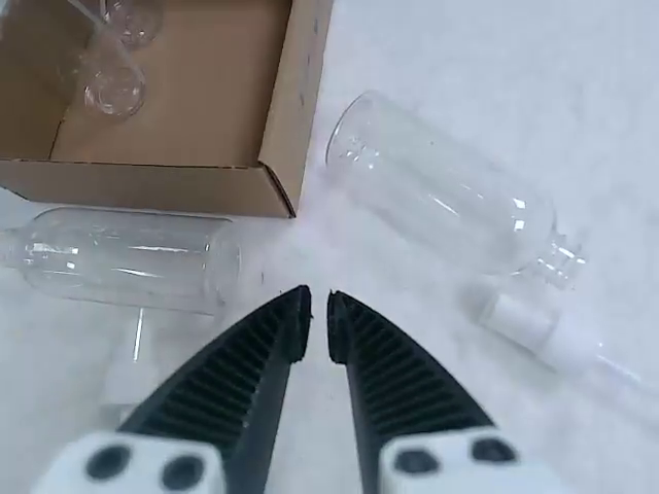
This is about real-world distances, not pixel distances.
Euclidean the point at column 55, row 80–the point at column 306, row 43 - 143mm.
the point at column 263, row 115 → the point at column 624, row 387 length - 208mm.
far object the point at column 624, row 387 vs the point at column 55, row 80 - The point at column 55, row 80.
